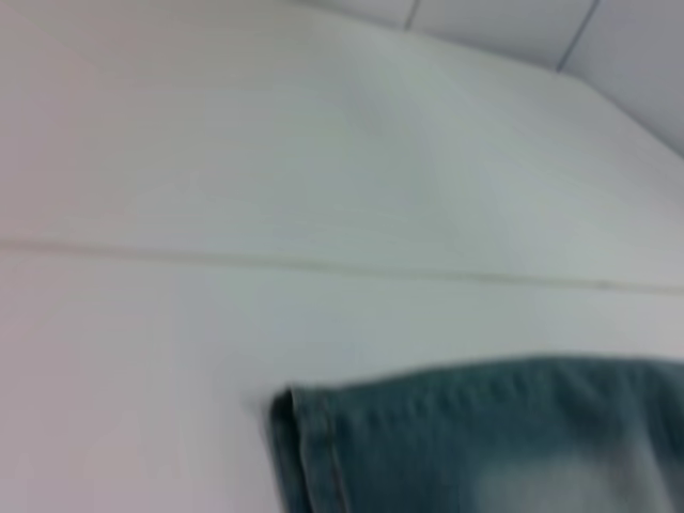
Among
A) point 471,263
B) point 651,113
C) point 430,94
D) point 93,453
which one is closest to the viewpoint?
point 93,453

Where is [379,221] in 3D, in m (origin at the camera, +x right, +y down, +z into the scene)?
(0.035, -0.029, 0.499)

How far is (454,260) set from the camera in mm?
496

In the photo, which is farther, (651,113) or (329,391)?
(651,113)

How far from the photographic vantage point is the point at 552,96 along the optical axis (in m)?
1.00

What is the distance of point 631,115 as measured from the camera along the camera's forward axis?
1.11 meters

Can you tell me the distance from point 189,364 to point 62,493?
0.283 feet

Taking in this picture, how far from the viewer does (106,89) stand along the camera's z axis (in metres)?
0.51

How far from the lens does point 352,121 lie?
63.7 centimetres

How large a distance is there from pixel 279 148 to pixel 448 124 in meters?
0.27

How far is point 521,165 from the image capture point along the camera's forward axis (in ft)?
2.35

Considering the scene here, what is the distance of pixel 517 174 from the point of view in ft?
2.25

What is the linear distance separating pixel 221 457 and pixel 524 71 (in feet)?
3.13

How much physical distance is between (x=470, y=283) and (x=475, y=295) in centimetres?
1.4

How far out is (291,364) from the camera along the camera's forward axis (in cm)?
34.4

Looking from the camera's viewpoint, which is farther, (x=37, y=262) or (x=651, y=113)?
(x=651, y=113)

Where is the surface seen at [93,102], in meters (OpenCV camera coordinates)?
(-0.177, -0.116, 0.482)

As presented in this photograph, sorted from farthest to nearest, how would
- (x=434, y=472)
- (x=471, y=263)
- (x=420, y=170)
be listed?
(x=420, y=170)
(x=471, y=263)
(x=434, y=472)

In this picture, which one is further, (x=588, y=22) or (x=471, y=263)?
(x=588, y=22)

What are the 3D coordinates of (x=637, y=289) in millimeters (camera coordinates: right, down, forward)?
(265, 26, 575)

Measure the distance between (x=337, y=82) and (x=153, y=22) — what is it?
19.5 cm

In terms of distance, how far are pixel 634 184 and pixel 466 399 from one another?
1.828ft

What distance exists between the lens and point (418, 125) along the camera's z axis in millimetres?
694
